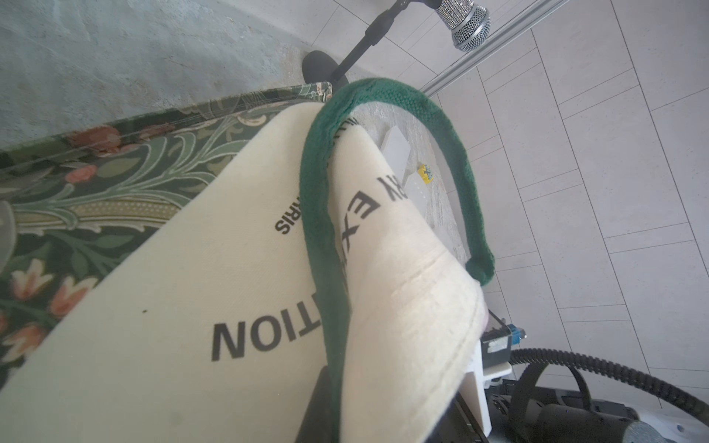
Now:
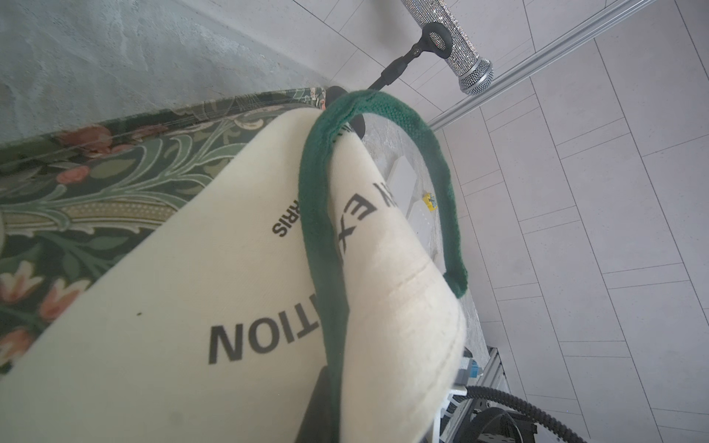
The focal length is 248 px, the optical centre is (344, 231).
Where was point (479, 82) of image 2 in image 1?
[474, 35]
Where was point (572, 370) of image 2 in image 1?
[571, 335]
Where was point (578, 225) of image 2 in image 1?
[580, 189]
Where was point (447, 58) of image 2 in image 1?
[437, 8]
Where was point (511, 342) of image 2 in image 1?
[511, 310]
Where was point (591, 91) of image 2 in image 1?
[598, 41]
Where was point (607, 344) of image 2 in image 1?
[606, 308]
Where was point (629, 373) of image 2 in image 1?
[628, 334]
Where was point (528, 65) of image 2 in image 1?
[529, 15]
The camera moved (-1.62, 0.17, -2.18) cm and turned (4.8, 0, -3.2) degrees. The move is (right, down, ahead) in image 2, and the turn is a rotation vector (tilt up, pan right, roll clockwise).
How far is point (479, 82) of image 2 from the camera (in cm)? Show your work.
Same point in image 1: (474, 35)
Lens distortion: small, but non-square pixels can throw off triangulation
Depth ≈ 38.3 cm
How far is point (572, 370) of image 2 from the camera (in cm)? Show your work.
Same point in image 1: (571, 335)
Lens distortion: small, but non-square pixels can throw off triangulation
Depth ≈ 70.9 cm
